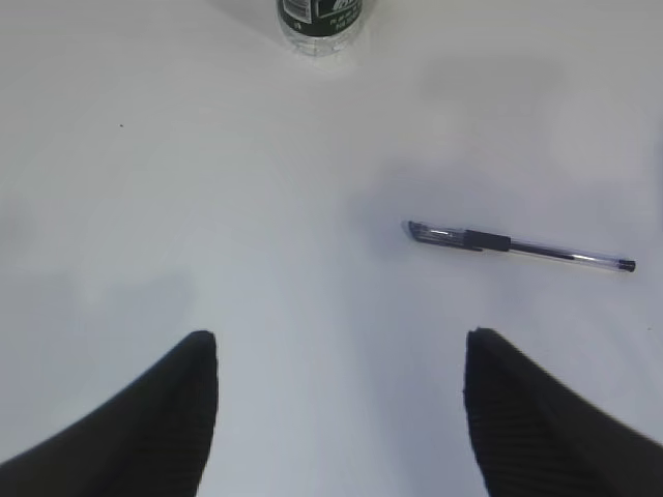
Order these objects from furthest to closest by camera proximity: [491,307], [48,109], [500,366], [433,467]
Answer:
1. [48,109]
2. [491,307]
3. [433,467]
4. [500,366]

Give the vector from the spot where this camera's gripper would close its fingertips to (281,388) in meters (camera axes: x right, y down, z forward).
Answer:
(-0.034, 0.066, 0.198)

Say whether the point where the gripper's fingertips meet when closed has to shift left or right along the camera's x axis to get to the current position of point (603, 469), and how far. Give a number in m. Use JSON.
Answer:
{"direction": "right", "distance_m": 0.033}

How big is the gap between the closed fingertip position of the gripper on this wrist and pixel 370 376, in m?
0.21

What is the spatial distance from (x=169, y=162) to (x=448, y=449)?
26.2 cm

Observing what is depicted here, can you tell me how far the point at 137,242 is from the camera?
34.1 cm

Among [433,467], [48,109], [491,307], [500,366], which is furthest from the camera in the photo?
[48,109]

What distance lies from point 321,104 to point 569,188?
18.4 centimetres

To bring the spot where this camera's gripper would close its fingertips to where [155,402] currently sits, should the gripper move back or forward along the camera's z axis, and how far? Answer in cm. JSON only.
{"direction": "back", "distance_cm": 3.4}

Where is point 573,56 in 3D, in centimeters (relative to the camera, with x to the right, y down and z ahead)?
(18.0, -13.1, 38.4)

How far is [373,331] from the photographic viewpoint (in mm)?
329

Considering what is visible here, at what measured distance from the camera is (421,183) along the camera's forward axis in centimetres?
35.5

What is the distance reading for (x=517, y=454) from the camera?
91 millimetres

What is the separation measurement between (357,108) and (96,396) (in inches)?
10.10

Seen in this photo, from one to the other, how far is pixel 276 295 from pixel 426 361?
0.345 ft

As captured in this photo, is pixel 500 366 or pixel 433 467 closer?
pixel 500 366

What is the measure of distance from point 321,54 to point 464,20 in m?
0.11

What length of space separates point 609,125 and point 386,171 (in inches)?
6.49

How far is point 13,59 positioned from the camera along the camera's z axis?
1.224 feet

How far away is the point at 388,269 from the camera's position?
1.113ft

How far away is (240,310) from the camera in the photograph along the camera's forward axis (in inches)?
13.02

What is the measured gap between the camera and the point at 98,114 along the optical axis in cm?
36.4

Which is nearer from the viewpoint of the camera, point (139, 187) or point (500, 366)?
point (500, 366)

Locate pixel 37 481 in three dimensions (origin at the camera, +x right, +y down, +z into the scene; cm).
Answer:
(-3.7, 3.1, 6.4)

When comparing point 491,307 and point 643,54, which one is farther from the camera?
point 643,54

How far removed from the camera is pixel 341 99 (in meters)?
0.37

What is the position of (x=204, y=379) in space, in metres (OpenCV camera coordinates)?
(-0.027, 0.031, 0.108)
